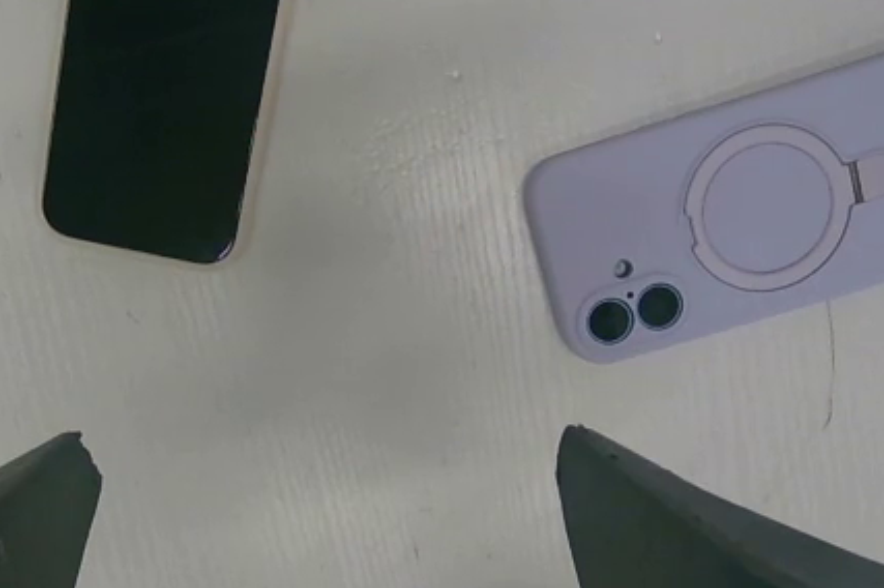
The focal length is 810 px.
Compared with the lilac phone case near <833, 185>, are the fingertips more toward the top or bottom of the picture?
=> Bottom.
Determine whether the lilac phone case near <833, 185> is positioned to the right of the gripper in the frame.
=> Yes.
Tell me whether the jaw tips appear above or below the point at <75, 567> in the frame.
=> Above.
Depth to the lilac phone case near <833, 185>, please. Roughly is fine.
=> Roughly 27 cm.
